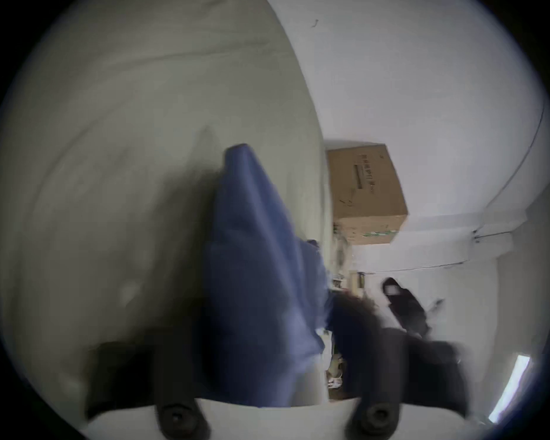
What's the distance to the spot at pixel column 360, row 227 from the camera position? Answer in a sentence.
The spot at pixel column 360, row 227 sits about 101.4 cm away.
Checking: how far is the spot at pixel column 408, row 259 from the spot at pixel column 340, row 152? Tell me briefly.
Estimated: 278.0 cm.
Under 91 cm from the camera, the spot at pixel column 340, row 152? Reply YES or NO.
NO
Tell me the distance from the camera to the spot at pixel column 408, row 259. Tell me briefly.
I'd say 249.7 cm.
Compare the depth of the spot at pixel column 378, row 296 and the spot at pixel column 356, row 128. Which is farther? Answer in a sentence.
The spot at pixel column 378, row 296 is the farther one.
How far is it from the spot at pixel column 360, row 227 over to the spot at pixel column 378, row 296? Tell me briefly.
About 266.2 cm, straight-line.
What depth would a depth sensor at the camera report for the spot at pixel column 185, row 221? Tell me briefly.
Looks like 7.9 cm.
